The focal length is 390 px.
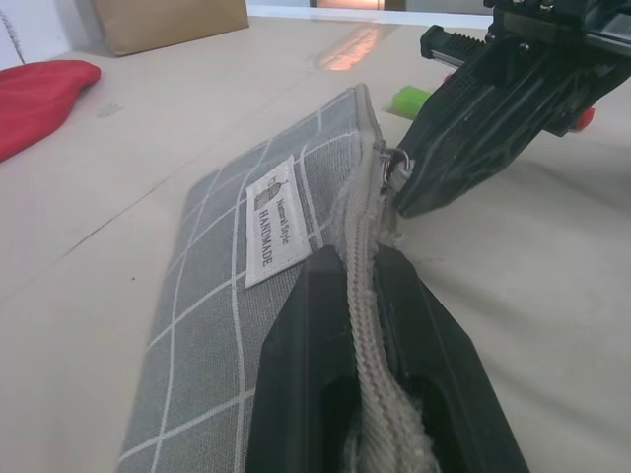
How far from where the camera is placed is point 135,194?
10.49 inches

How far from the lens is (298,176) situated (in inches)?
5.41

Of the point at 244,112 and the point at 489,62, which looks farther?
the point at 244,112

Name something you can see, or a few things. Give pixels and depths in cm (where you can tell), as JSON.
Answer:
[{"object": "white label", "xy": [267, 219], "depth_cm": 13.6}, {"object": "light-green highlighter", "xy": [412, 96], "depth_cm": 32.3}, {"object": "red marker", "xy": [584, 118]}]

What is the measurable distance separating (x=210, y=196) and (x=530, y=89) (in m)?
0.166

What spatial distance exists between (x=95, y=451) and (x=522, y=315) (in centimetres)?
17.2

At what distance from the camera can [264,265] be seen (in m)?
0.122

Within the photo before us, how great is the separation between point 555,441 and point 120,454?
0.472 feet

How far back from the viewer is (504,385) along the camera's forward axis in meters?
0.141

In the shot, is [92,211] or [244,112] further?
[244,112]

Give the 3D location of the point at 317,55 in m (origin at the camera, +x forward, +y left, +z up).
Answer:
(0.484, -0.002, 0.225)

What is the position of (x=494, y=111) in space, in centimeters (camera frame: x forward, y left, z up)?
(12.4, -5.7, 4.0)

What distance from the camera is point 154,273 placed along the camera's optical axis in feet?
0.670

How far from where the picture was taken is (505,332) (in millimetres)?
158

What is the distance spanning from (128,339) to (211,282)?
6.1cm

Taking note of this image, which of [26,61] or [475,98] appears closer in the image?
[475,98]

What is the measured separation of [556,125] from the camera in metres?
0.135

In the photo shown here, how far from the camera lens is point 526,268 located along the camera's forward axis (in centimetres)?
18.4
